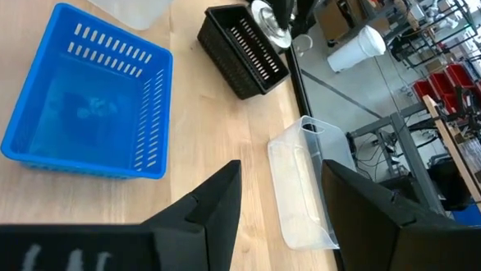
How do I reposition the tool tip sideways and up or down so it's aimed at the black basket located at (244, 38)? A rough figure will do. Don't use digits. Three centimetres to the left, then three centimetres up
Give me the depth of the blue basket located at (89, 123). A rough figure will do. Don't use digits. Twenty-six centimetres
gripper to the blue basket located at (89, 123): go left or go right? Left
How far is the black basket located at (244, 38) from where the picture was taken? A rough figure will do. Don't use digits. Forty-nine centimetres
